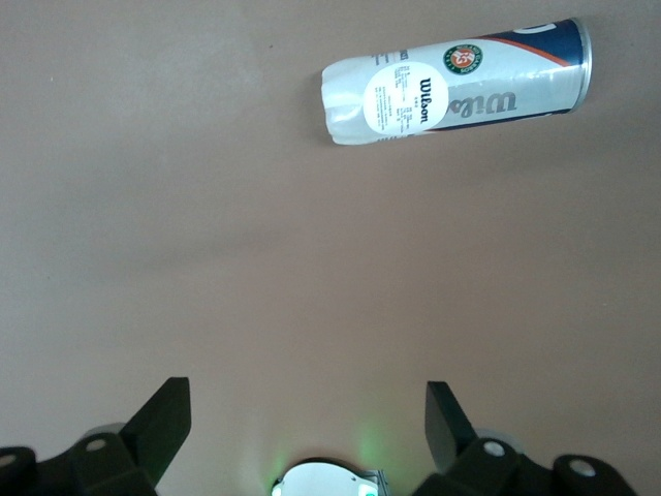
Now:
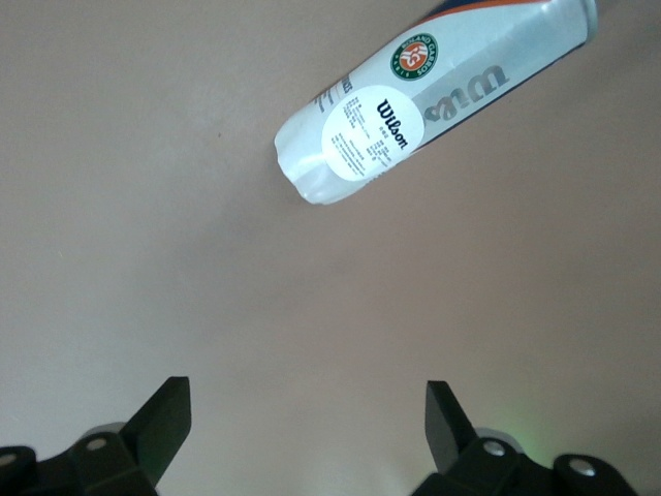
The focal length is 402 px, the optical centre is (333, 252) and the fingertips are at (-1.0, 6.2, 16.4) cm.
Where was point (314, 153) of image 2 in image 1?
[356, 93]
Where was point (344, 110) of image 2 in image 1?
[395, 71]
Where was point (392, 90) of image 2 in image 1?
[438, 74]
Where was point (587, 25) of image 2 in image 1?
[577, 97]
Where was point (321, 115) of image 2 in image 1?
[375, 67]
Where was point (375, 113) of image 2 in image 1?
[417, 84]
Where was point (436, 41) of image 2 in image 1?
[482, 55]
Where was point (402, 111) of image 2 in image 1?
[437, 92]
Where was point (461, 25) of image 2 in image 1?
[503, 52]
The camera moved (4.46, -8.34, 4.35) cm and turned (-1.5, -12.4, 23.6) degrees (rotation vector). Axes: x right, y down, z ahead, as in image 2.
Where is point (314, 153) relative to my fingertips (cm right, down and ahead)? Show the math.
In image 1: (356, 93)
Lens distortion: small
Without the rotation = (356, 93) rotated by (1.5, 12.4, -23.6) degrees = (373, 64)
Parallax in y = 64 − 153 = -89 px
Pixels from centre = 64 − 252 = -188 px
Depth = (focal length × move down − pixels from centre × move ahead) / parallax = (402 × (-8.34) − (-188) × 4.35) / (-89) = (-3352.68 − (-817.8)) / (-89) = -2534.88 / (-89) = 28.5 cm
Right of the camera = (x − centre x) × depth / focal length = (314 − 333) × 28.5 / 402 = -1.3 cm
Down from the camera = (y − centre y) × depth / focal length = (153 − 252) × 28.5 / 402 = -7.0 cm
Offset = (right, down, depth) − fingertips = (-1.3, -7.0, 28.5) − (-1.0, 6.2, 16.4) = (-0.3, -13.2, 12.1) cm
Would closing now pinch that exact spot? no
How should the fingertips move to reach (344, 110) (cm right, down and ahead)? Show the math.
In image 1: (395, 71)
Lens distortion: small
Without the rotation = (395, 71) rotated by (1.5, 12.4, -23.6) degrees = (401, 23)
Parallax in y = 23 − 110 = -87 px
Pixels from centre = 23 − 252 = -229 px
Depth = (focal length × move down − pixels from centre × move ahead) / parallax = (402 × (-8.34) − (-229) × 4.35) / (-87) = (-3352.68 − (-996.15)) / (-87) = -2356.53 / (-87) = 27.1 cm
Right of the camera = (x − centre x) × depth / focal length = (344 − 333) × 27.1 / 402 = 0.7 cm
Down from the camera = (y − centre y) × depth / focal length = (110 − 252) × 27.1 / 402 = -9.6 cm
Offset = (right, down, depth) − fingertips = (0.7, -9.6, 27.1) − (-1.0, 6.2, 16.4) = (1.7, -15.8, 10.7) cm
Would closing now pinch that exact spot? no
